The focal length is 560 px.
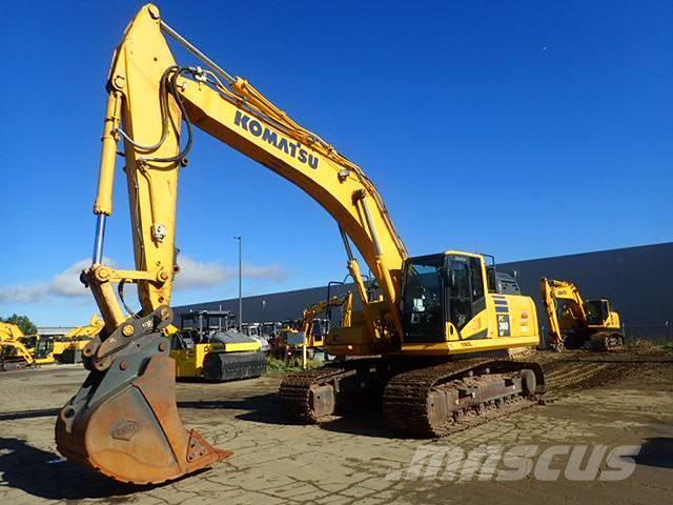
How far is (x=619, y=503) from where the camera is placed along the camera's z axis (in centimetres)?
527

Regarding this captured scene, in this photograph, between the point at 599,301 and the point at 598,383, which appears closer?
the point at 598,383

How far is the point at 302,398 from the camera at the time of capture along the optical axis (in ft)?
31.2

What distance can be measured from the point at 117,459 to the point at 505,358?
8.15 m

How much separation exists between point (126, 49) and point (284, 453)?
5.76 meters

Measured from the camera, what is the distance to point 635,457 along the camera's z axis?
694cm

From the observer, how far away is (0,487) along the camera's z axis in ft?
20.9

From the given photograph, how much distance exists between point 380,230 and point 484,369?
130 inches

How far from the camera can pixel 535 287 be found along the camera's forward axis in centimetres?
3547

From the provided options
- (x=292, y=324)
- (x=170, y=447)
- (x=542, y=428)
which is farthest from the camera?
(x=292, y=324)

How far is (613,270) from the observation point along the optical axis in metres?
32.7

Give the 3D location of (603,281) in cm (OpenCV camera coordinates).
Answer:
(1583, 172, 3297)

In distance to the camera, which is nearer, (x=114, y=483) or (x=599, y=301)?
(x=114, y=483)

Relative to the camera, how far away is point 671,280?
30.3 metres

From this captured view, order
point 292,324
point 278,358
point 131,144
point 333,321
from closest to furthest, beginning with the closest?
point 131,144 → point 278,358 → point 292,324 → point 333,321

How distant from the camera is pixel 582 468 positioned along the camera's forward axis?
6.47 metres

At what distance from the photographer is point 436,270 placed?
9.69 meters

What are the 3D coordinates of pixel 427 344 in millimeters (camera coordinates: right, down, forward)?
(1529, 1547, 9336)

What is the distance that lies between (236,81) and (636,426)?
8.39 metres

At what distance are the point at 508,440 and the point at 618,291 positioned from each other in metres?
27.9

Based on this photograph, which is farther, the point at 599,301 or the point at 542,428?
the point at 599,301

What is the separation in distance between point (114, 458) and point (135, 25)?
17.6 ft

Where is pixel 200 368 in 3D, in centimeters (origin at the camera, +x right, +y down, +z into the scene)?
(-457, 390, 1864)
